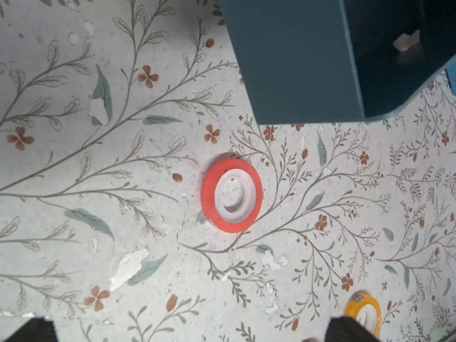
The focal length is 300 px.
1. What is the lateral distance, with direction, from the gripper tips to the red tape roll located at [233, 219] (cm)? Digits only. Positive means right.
+2.8
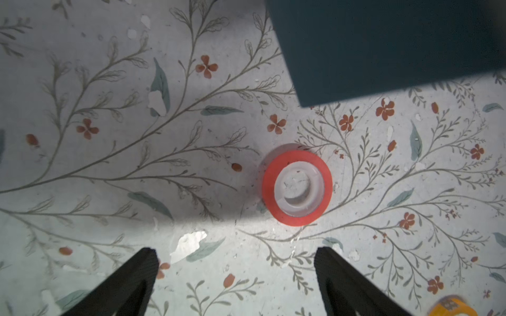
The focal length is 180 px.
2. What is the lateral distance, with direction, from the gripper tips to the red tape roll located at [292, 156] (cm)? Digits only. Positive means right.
+3.9
